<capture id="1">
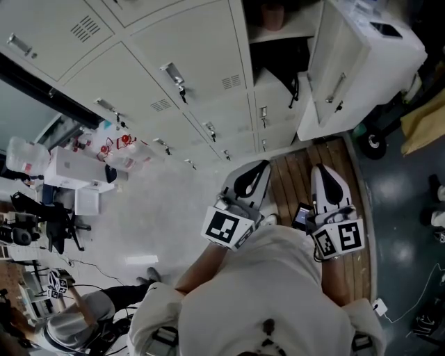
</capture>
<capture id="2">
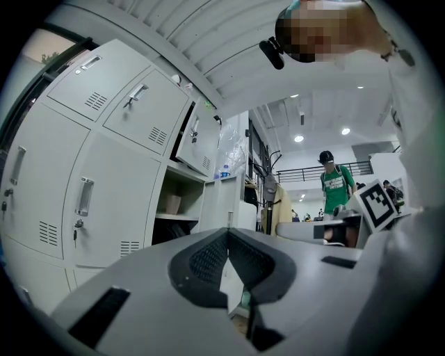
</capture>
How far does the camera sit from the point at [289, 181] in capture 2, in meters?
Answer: 5.69
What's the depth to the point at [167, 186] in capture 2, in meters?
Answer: 0.77
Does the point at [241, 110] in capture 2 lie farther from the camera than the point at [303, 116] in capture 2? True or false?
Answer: false
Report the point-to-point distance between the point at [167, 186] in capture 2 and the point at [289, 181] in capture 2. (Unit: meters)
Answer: 6.60
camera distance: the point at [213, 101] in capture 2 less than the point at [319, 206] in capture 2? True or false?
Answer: true
